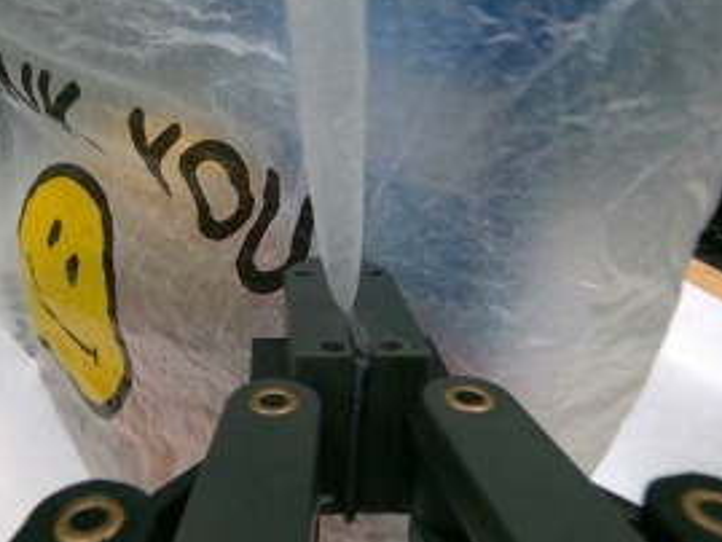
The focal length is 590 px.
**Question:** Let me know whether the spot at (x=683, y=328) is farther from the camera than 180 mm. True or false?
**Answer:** true

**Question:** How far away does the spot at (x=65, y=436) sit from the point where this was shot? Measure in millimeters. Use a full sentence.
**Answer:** Seen from the camera, the spot at (x=65, y=436) lies at a depth of 246 mm.

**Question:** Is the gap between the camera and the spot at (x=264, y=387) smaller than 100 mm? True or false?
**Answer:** true

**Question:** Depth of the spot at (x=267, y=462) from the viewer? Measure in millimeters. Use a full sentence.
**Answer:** Along the camera's viewing axis, the spot at (x=267, y=462) is 58 mm out.

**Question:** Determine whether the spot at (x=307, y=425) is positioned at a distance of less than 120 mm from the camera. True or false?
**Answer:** true

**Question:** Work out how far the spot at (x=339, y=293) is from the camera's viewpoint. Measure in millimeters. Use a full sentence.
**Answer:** Seen from the camera, the spot at (x=339, y=293) lies at a depth of 97 mm.

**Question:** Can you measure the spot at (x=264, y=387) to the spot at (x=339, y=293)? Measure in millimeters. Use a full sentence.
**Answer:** The direct distance between the spot at (x=264, y=387) and the spot at (x=339, y=293) works out to 30 mm.

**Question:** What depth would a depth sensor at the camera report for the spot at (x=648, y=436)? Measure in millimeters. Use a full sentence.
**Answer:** The distance from the camera to the spot at (x=648, y=436) is 293 mm.

